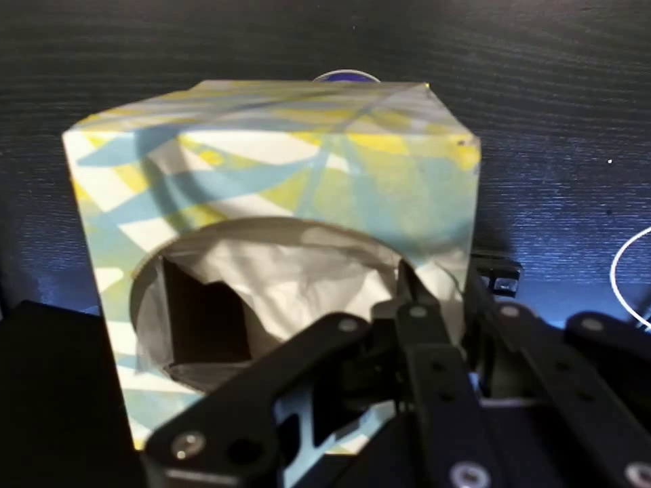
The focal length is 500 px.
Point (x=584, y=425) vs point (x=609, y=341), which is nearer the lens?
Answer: point (x=584, y=425)
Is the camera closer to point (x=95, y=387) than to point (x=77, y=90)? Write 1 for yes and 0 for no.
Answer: 1
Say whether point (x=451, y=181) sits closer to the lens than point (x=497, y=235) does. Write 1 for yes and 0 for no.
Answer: 1
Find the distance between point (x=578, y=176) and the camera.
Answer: 462mm
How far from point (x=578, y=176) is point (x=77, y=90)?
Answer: 472mm
